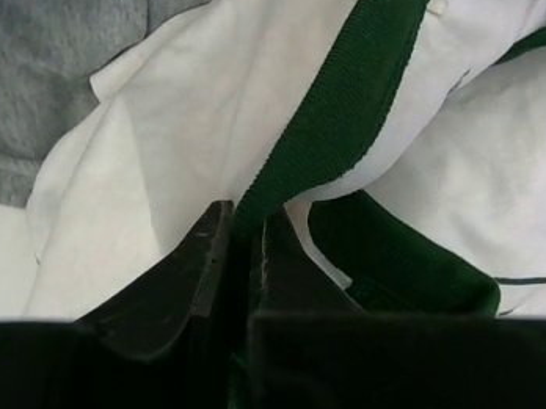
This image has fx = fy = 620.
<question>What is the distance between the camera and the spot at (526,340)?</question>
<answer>3.4 cm</answer>
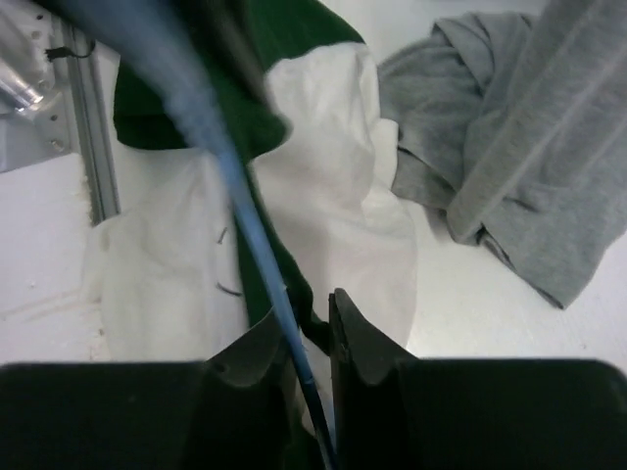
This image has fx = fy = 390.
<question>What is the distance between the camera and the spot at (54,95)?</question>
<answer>35.4 cm</answer>
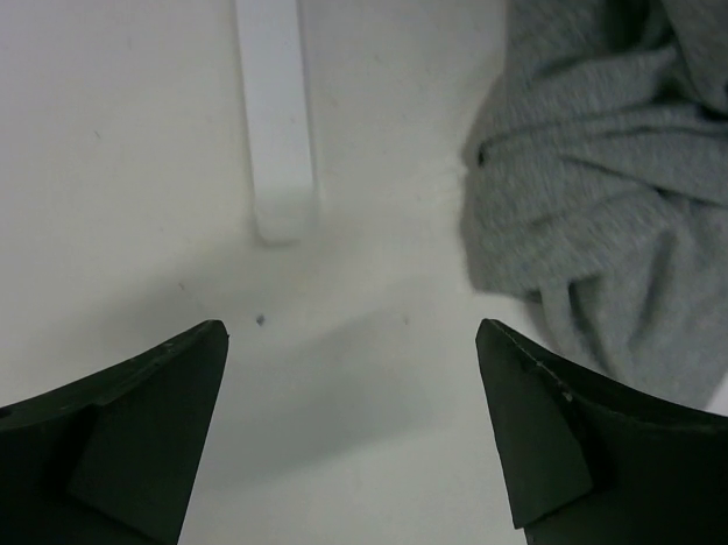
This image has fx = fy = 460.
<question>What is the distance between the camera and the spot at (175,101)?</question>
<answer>23.3 cm</answer>
